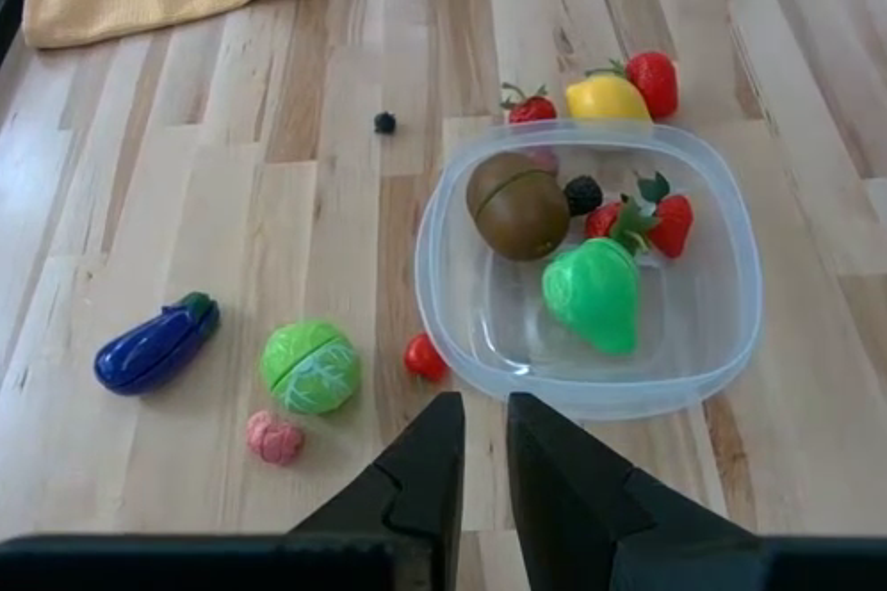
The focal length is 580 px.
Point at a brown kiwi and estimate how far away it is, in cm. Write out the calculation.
Position in the image: (517, 207)
Endpoints: (475, 227), (560, 185)
Size in the image = sqrt((560 - 475)^2 + (227 - 185)^2) = 95 px
True size: about 5.4 cm
Distance from the camera = focal length * true size / size in the image = 580 * 5.4 / 95 = 33.0 cm
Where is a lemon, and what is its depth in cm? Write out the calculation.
Position in the image: (608, 98)
Endpoints: (565, 97), (642, 97)
Size in the image = 642 - 565 = 77 px
True size: about 4.8 cm
Distance from the camera = focal length * true size / size in the image = 580 * 4.8 / 77 = 36.2 cm
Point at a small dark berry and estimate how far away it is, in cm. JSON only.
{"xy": [385, 123], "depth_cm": 39.7}
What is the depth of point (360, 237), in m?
0.364
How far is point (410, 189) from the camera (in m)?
0.378
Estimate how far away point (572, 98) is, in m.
0.378
